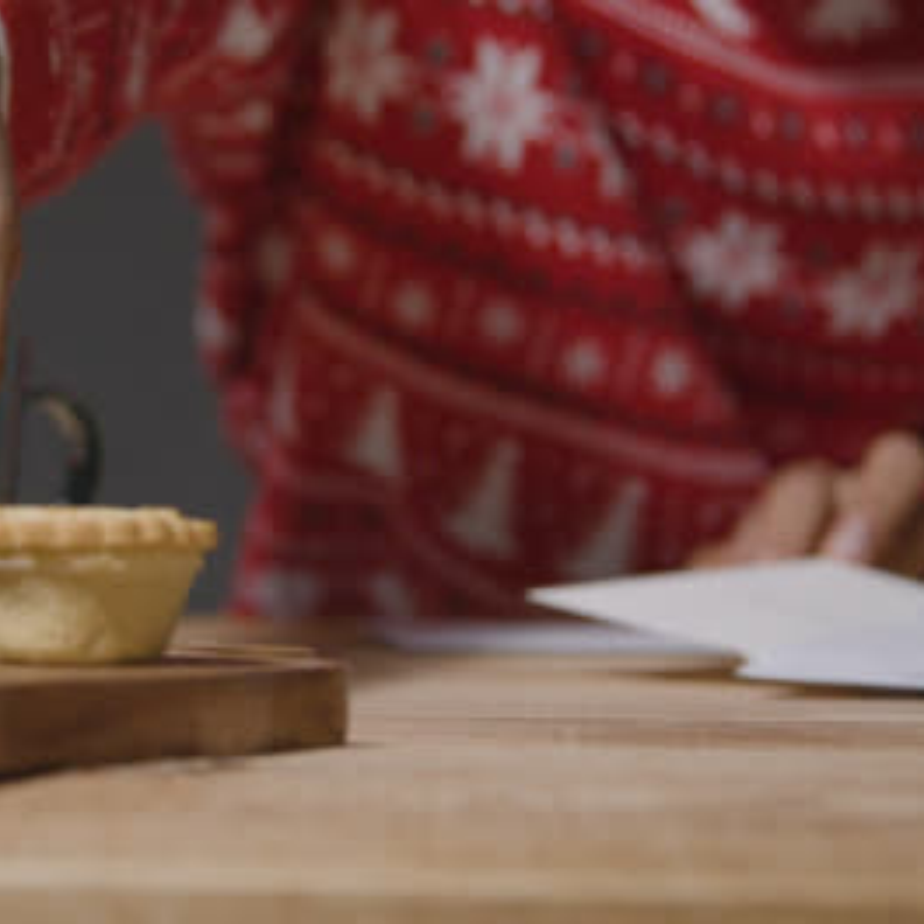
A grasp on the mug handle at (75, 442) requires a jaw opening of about 3 cm.
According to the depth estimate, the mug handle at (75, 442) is 71 cm from the camera.
